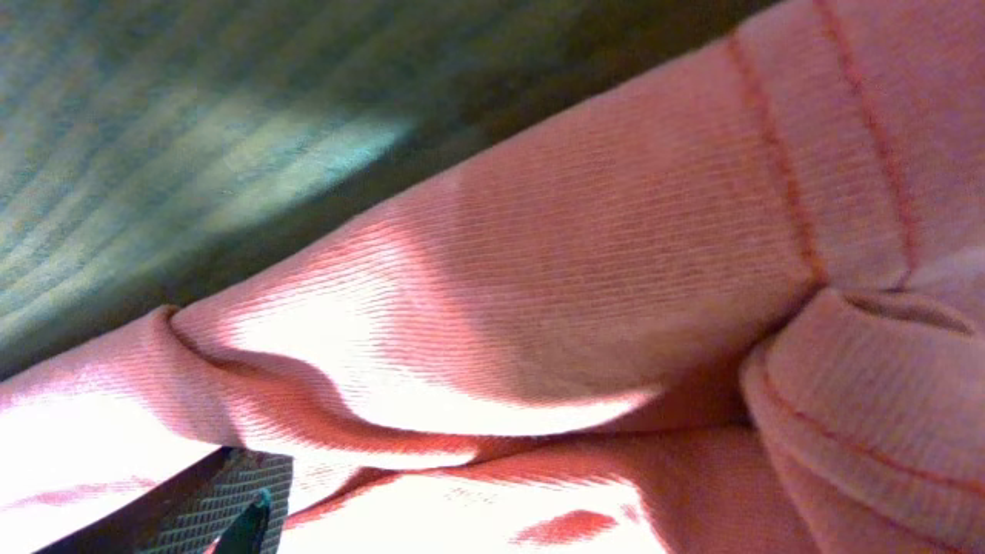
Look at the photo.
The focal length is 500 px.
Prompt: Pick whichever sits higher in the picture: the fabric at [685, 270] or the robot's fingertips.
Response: the fabric at [685, 270]

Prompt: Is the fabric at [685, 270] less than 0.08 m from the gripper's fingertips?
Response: yes

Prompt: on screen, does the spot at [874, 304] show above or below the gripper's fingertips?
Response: above

